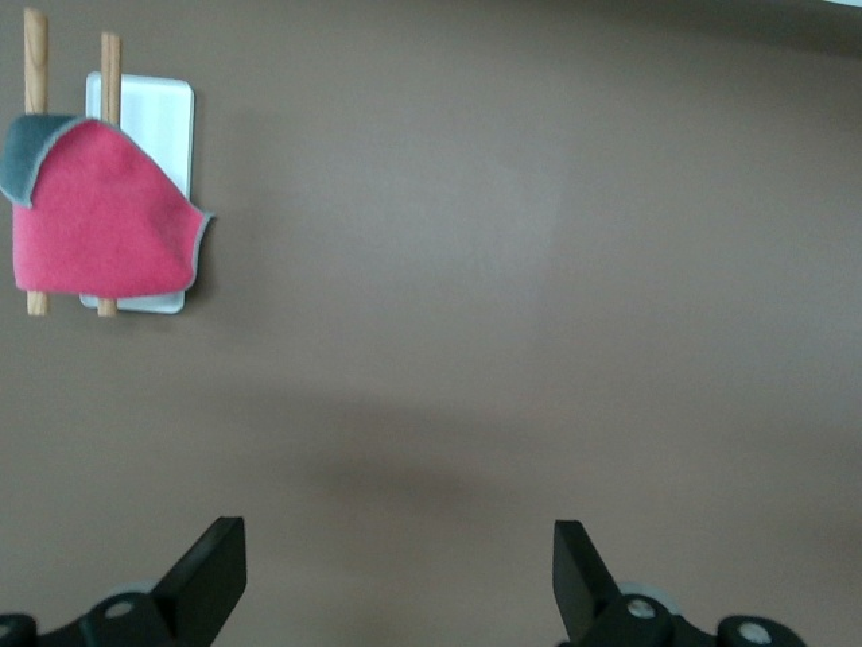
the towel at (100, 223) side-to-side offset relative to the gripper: Left: 27.5 cm
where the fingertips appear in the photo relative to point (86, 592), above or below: Above
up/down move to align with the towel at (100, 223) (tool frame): Up: 12.8 cm
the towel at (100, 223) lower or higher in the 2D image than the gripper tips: Higher
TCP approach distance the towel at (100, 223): 28.8 cm
